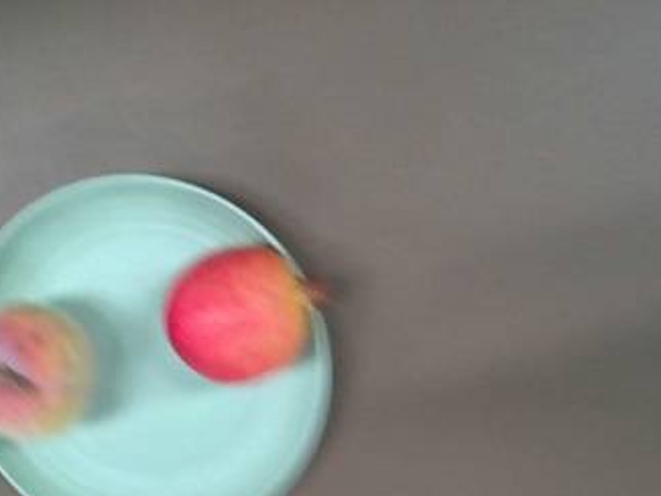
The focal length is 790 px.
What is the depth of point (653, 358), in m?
0.454
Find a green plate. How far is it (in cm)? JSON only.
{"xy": [179, 458], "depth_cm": 50.1}
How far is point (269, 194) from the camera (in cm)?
46.6
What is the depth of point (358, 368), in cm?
48.0
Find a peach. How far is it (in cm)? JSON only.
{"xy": [31, 364], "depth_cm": 44.3}
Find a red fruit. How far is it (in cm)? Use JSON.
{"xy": [238, 305], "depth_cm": 40.6}
